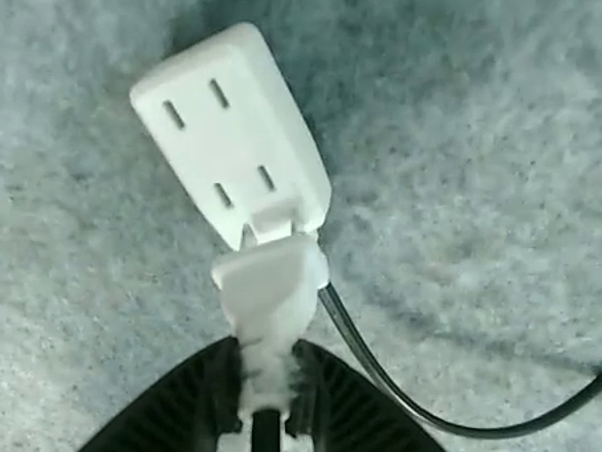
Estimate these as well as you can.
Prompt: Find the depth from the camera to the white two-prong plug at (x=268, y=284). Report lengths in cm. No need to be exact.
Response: 12

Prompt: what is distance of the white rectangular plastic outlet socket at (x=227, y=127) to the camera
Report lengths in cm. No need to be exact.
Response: 14

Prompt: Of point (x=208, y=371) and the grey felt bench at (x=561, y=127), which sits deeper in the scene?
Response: grey felt bench at (x=561, y=127)

